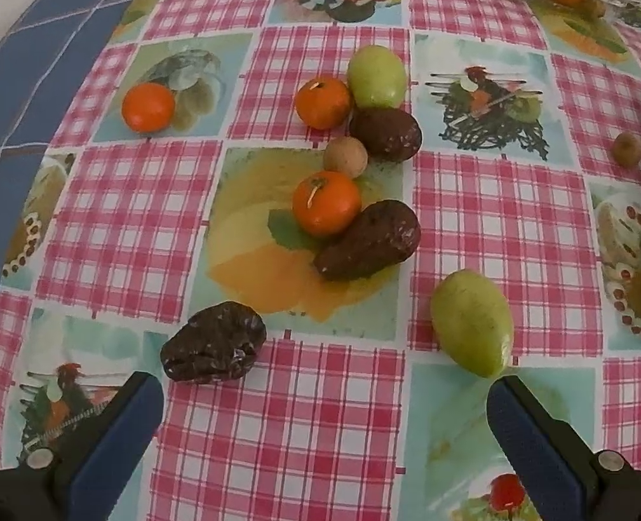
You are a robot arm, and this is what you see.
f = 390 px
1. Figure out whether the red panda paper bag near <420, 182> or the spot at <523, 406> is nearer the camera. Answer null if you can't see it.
null
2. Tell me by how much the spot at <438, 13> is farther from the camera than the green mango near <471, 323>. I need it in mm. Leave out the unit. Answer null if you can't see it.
113
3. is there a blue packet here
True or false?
False.
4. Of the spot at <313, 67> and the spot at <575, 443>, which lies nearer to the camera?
spot at <575, 443>
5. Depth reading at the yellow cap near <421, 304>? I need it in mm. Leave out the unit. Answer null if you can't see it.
null
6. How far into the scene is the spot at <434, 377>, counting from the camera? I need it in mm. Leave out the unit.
184
